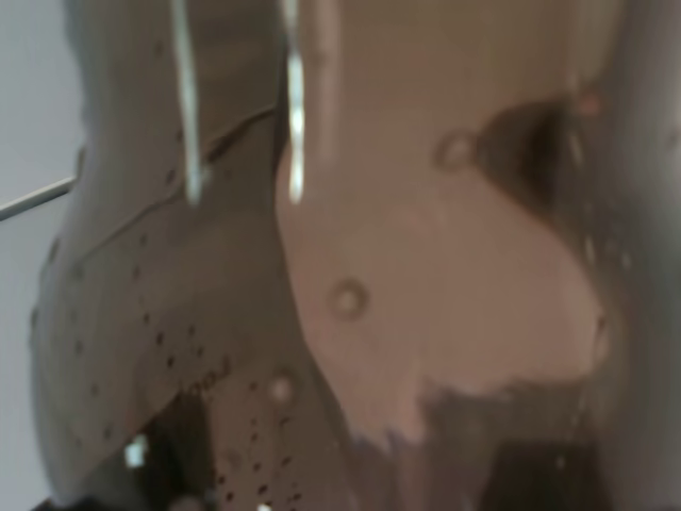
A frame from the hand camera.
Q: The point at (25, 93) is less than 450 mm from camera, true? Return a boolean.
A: True
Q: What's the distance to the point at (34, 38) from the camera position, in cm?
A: 34.8 cm
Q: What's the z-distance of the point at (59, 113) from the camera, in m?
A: 0.359 m
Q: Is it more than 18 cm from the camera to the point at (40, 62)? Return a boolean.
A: True
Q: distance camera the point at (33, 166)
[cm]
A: 35.5 cm
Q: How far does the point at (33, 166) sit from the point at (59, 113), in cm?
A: 3.2 cm
